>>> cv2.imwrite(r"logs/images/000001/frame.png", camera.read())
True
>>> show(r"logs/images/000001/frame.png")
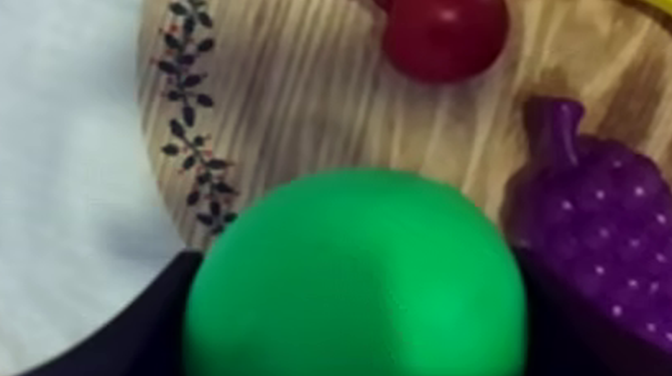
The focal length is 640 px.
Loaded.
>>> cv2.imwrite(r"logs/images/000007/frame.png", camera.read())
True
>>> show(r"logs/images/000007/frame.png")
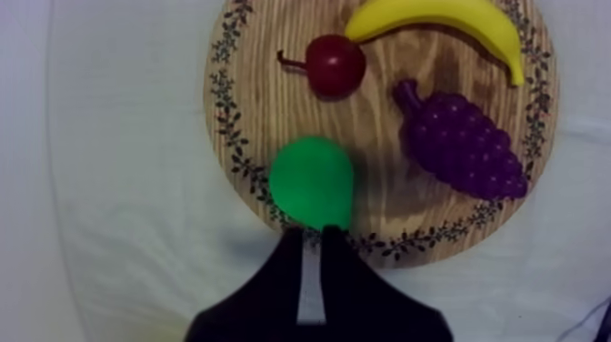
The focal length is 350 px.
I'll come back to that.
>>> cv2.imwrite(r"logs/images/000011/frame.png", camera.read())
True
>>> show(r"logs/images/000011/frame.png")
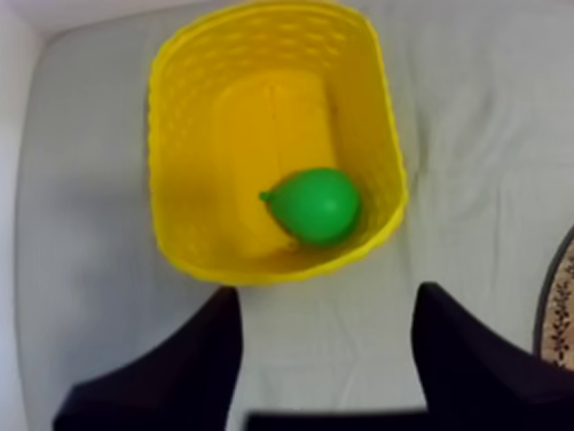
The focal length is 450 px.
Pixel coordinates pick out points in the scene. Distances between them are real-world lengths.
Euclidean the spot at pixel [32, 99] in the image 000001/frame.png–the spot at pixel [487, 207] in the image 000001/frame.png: 22.6cm
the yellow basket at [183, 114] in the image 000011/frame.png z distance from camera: 39.1cm
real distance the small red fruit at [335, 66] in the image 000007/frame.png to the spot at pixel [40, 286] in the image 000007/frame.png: 57.0cm
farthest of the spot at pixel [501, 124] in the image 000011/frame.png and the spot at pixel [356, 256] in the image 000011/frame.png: the spot at pixel [501, 124] in the image 000011/frame.png
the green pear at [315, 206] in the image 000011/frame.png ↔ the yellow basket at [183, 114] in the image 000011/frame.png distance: 14.7cm
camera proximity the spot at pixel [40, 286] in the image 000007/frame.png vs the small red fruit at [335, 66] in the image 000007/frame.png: the small red fruit at [335, 66] in the image 000007/frame.png
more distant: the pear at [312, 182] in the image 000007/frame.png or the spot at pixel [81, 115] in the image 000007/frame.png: the spot at pixel [81, 115] in the image 000007/frame.png
